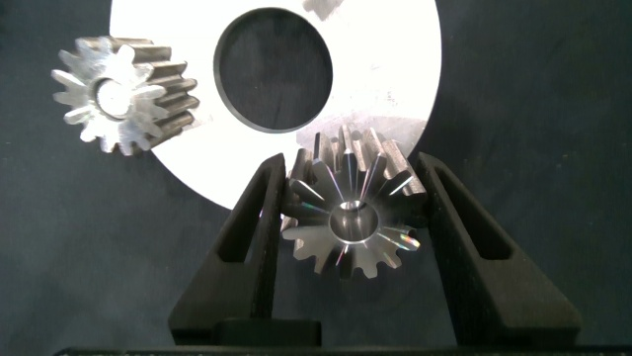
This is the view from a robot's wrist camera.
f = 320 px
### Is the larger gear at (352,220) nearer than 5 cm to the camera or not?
No.

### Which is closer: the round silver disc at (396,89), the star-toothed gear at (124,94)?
star-toothed gear

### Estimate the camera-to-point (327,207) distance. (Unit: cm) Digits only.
10.4

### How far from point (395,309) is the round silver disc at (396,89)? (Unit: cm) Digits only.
12.4

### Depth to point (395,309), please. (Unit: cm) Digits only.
18.4

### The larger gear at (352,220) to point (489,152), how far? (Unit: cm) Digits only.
8.2

